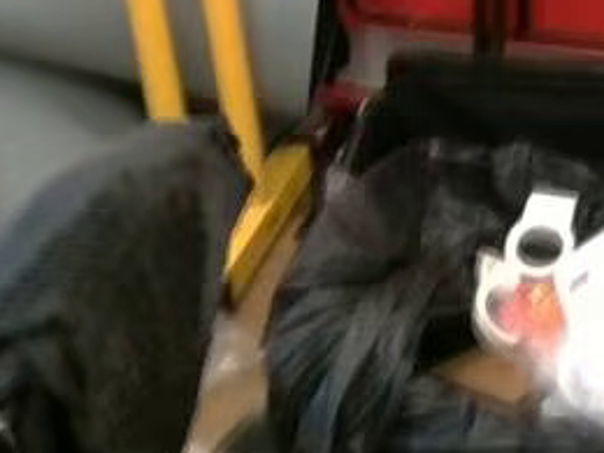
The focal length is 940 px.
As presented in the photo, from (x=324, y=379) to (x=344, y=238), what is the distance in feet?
0.456

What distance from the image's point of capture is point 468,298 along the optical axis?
847mm

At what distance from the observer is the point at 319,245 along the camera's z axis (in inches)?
31.90

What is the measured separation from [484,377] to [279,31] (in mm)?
511

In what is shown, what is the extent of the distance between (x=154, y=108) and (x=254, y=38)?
14.2cm

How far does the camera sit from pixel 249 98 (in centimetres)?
114.7

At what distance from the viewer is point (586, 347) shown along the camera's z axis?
772mm

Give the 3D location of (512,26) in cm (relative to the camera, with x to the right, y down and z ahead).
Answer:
(27.0, -25.6, 117.9)

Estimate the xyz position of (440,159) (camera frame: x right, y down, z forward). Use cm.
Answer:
(13.5, -6.6, 92.0)

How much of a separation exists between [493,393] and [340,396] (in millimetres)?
156

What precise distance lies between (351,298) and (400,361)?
0.236 feet

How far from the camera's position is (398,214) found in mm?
869

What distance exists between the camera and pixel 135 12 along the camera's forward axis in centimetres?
106.6

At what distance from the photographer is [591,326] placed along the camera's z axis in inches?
30.80

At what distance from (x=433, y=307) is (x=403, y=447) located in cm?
12.4

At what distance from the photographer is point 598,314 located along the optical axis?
78.6cm

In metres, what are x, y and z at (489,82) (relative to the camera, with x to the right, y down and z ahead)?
(0.186, -0.143, 0.922)

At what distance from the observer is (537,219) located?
90.4 cm
